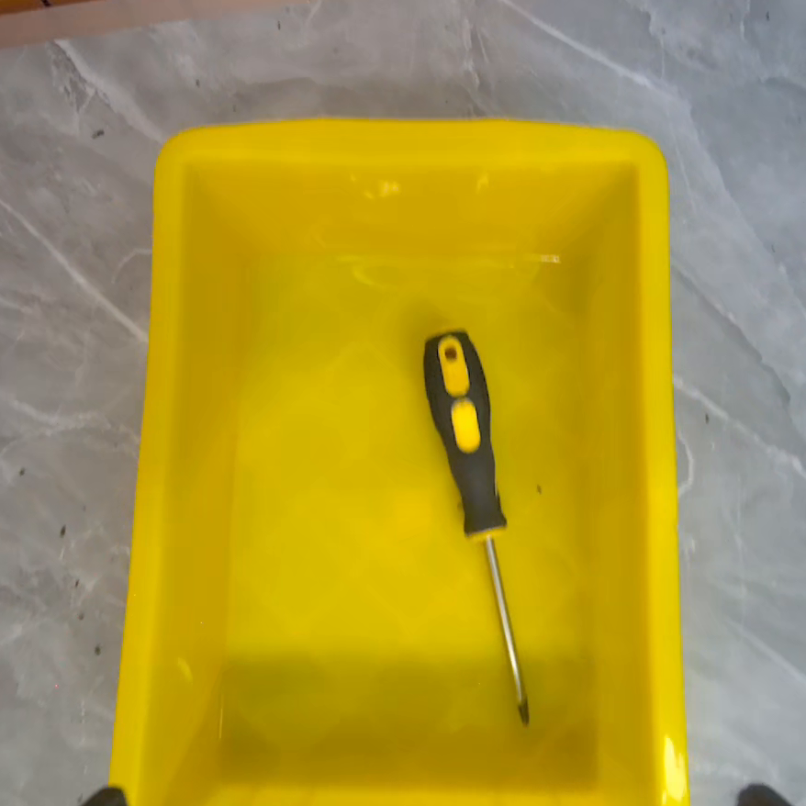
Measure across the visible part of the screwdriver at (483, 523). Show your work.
Real size ~ 15.5 cm
Edges: (445, 333), (523, 722)
Size in pixels = sqrt((523 - 445)**2 + (722 - 333)**2) = 397 px
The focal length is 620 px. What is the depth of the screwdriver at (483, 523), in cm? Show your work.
Depth = focal length * real size / size in pixels = 620 * 15.5 / 397 = 24.2 cm
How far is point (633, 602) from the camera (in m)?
0.209
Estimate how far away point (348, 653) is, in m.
0.265
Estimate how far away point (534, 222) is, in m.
0.255
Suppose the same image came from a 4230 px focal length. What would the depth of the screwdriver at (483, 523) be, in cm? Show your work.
Depth = focal length * real size / size in pixels = 4230 * 15.5 / 397 = 165.2 cm
